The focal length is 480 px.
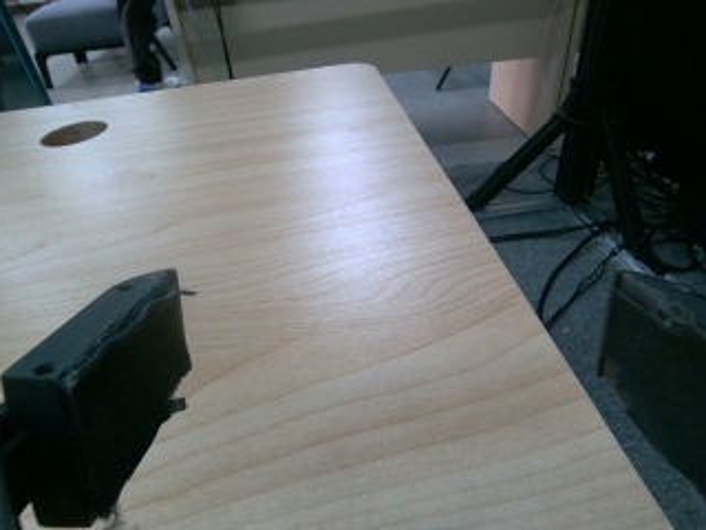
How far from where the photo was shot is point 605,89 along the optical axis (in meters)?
1.145

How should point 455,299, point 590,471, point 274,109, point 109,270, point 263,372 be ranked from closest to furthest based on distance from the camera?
1. point 590,471
2. point 263,372
3. point 455,299
4. point 109,270
5. point 274,109

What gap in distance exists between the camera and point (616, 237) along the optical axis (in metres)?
1.171

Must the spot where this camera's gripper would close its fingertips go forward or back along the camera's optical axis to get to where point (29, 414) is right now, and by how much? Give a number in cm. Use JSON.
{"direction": "back", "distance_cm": 5.3}

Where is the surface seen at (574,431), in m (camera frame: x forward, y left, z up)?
(0.138, -0.064, -0.048)

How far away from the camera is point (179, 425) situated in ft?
0.492

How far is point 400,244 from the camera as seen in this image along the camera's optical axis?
8.59 inches

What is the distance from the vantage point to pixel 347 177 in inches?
10.74

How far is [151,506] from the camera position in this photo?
0.130 metres

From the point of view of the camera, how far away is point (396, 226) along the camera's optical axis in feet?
0.752

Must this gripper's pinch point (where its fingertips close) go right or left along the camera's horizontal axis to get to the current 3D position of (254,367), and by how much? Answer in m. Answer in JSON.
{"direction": "left", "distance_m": 0.043}

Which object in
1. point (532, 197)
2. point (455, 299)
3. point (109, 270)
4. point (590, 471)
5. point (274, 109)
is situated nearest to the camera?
point (590, 471)

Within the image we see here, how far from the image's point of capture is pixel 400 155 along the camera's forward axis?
0.289 meters

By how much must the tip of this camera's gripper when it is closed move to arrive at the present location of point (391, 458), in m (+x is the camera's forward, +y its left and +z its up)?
(0.024, -0.002, -0.048)

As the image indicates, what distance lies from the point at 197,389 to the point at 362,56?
145.6 cm

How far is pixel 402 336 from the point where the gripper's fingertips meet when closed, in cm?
6.3

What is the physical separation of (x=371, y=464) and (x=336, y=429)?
0.016 m

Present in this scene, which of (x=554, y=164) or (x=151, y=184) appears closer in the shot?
(x=151, y=184)

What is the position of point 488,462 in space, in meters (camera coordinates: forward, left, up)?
(0.133, -0.038, -0.055)

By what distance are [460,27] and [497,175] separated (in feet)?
1.618

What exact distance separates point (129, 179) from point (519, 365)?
252 millimetres

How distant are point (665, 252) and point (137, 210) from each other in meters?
1.159

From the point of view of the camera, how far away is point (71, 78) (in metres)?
3.009

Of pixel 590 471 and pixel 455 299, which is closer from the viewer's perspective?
pixel 590 471

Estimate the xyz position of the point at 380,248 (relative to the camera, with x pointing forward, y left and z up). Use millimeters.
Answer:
(216, -12, 7)

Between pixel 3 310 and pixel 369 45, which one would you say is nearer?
pixel 3 310

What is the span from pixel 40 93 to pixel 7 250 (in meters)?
2.003
